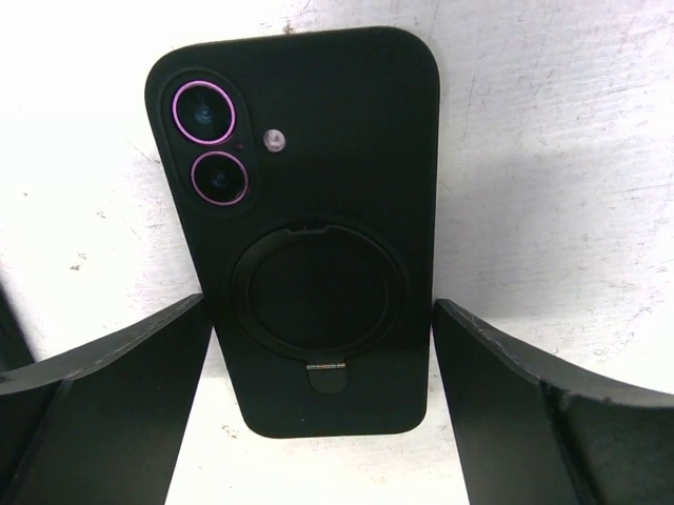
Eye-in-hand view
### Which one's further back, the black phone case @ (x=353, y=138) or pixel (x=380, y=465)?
Pixel (x=380, y=465).

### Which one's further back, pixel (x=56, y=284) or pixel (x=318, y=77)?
Pixel (x=56, y=284).

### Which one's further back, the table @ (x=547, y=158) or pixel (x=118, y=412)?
The table @ (x=547, y=158).

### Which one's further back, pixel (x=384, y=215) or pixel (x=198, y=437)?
Pixel (x=198, y=437).

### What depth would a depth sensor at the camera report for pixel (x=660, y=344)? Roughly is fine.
Approx. 16 cm.

